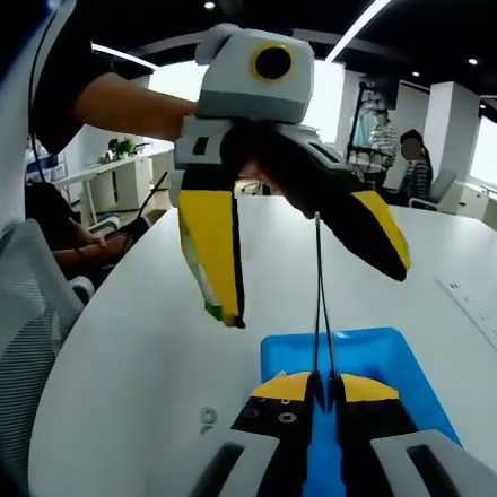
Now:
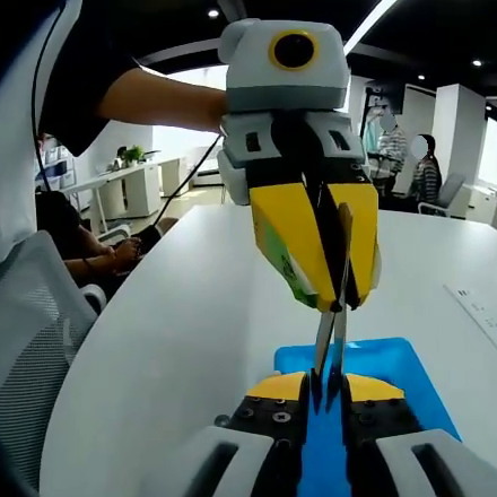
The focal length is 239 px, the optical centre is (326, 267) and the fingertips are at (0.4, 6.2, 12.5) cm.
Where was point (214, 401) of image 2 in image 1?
[202, 393]
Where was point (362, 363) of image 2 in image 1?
[352, 354]
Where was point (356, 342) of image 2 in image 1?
[345, 332]
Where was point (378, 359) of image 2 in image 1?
[369, 350]
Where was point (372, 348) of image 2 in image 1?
[362, 338]
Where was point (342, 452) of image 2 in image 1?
[337, 451]
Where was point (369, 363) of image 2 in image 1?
[360, 353]
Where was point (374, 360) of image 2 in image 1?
[364, 351]
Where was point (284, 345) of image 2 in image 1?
[270, 334]
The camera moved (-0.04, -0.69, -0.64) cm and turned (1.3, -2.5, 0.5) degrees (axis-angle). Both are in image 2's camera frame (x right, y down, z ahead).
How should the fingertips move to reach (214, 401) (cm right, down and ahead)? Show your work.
Same point in image 1: (202, 393)
Lens distortion: too large to triangulate
Depth ≈ 17.8 cm
Right of the camera ≈ -10.4 cm
Down from the camera ≈ 12.4 cm
Offset = (right, down, depth) - fingertips = (-10.4, 12.4, 17.8) - (0.4, 6.2, 12.5) = (-10.8, 6.2, 5.3) cm
Between the fingers? no
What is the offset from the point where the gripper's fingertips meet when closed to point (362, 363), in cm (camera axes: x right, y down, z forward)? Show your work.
Same point in image 1: (352, 354)
Lens distortion: small
Corrected for the turn = (352, 354) rotated by (-1.3, 2.5, -0.5) degrees = (364, 360)
Shift in y = 360 - 363 = -3 px, too small to triangulate
Depth ≈ 20.8 cm
Right of the camera ≈ 3.3 cm
Down from the camera ≈ 8.9 cm
Offset = (right, down, depth) - fingertips = (3.3, 8.9, 20.8) - (0.4, 6.2, 12.5) = (2.9, 2.7, 8.3) cm
Between the fingers? no
